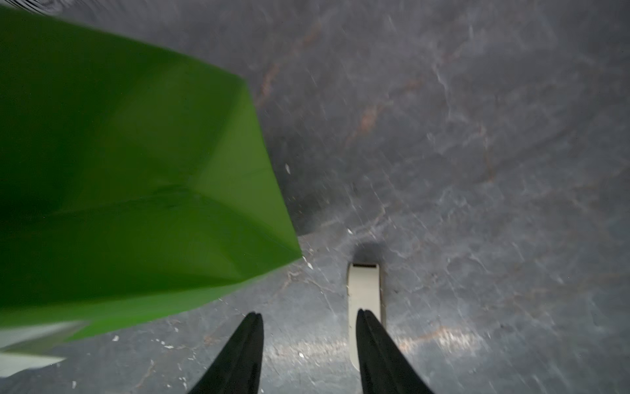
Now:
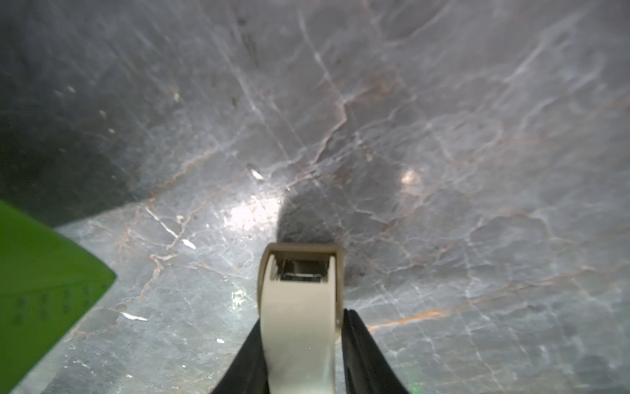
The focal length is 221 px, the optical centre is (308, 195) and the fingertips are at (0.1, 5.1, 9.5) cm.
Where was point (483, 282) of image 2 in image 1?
[465, 302]
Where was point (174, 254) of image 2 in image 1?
[300, 272]
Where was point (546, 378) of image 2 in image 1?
out of view
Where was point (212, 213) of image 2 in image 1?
[326, 249]
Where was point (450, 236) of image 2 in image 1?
[437, 268]
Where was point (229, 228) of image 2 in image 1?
[332, 257]
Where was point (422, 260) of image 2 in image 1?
[427, 283]
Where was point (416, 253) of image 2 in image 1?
[423, 278]
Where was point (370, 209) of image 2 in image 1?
[397, 250]
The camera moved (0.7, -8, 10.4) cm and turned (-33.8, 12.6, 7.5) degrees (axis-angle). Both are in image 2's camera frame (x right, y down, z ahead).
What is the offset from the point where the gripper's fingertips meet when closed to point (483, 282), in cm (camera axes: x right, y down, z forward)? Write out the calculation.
Match in image 1: (465, 302)
Lens distortion: small
Without the rotation = (465, 302) rotated by (33.8, -12.6, -7.5) degrees = (395, 146)
Shift in y = 146 - 282 = -136 px
Pixels from centre = 146 - 195 = -49 px
Depth = (focal length × move down - pixels from centre × move ahead) / shift = (221 × (-8) - (-49) × 10.4) / (-136) = (-1768 - (-509.6)) / (-136) = -1258.4 / (-136) = 9.3 cm
Right of the camera ≈ 7.4 cm
Down from the camera ≈ 3.4 cm
From the fingertips = (right, down, depth) - fingertips = (7.4, 3.4, 9.3) - (0.1, 5.1, 9.5) = (7.3, -1.7, -0.2) cm
Between the fingers? no
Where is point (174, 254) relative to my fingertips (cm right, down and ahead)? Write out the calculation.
Match in image 1: (300, 272)
Lens distortion: small
Without the rotation = (300, 272) rotated by (33.8, -12.6, -7.5) degrees = (251, 141)
Shift in y = 141 - 254 = -113 px
Pixels from centre = 141 - 195 = -54 px
Depth = (focal length × move down - pixels from centre × move ahead) / shift = (221 × (-8) - (-54) × 10.4) / (-113) = (-1768 - (-561.6)) / (-113) = -1206.4 / (-113) = 10.7 cm
Right of the camera ≈ -6.5 cm
Down from the camera ≈ 2.7 cm
From the fingertips = (right, down, depth) - fingertips = (-6.5, 2.7, 10.7) - (0.1, 5.1, 9.5) = (-6.6, -2.4, 1.2) cm
Between the fingers? no
